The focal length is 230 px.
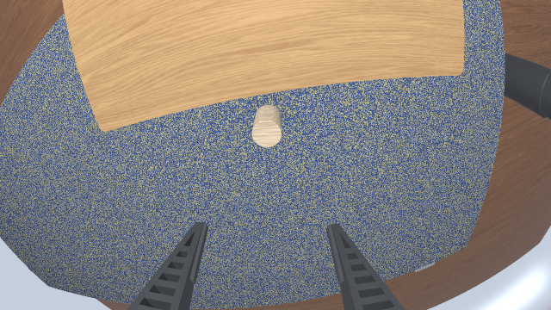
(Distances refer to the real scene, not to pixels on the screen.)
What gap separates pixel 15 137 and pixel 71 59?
27.5 centimetres

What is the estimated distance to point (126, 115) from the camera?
0.24 metres

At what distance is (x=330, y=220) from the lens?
329 mm

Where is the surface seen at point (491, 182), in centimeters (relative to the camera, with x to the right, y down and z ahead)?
(189.6, 23.8, 142.1)

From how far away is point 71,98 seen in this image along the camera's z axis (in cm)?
22.7

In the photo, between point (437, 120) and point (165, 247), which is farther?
point (165, 247)

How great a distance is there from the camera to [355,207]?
0.32 metres

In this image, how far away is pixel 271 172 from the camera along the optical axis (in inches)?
11.19

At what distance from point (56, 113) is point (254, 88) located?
12.05 inches

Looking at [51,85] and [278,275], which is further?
[278,275]

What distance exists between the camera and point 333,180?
0.29m

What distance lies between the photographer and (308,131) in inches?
10.08

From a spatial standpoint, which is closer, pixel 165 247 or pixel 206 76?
pixel 206 76

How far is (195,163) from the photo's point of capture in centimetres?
27.8

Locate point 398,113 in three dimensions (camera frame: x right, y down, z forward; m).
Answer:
(0.142, -0.048, 0.242)

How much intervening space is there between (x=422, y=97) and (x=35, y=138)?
598mm

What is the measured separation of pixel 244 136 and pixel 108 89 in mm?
180
